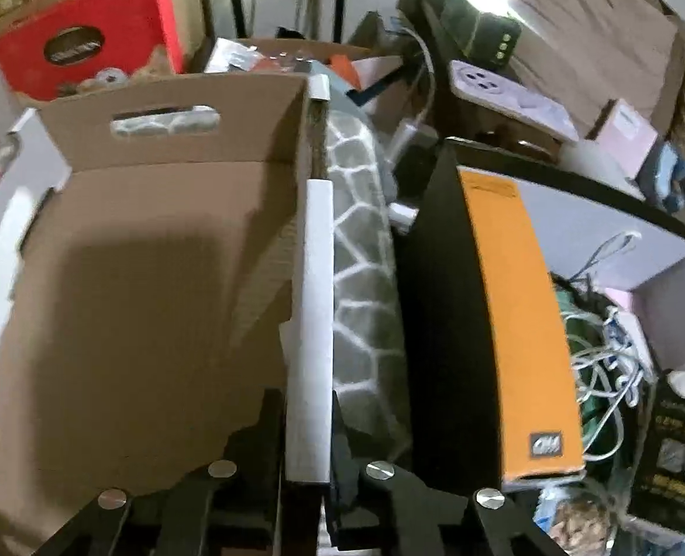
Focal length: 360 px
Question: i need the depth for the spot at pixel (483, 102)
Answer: In camera coordinates, the spot at pixel (483, 102) has a depth of 32.3 cm.

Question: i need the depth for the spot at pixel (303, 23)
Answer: In camera coordinates, the spot at pixel (303, 23) has a depth of 80.8 cm.

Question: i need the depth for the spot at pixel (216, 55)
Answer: In camera coordinates, the spot at pixel (216, 55) has a depth of 49.8 cm.

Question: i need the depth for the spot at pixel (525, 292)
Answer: In camera coordinates, the spot at pixel (525, 292) has a depth of 12.6 cm.

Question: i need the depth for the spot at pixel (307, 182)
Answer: In camera coordinates, the spot at pixel (307, 182) has a depth of 11.5 cm.

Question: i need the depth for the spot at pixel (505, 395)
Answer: In camera coordinates, the spot at pixel (505, 395) has a depth of 10.1 cm.

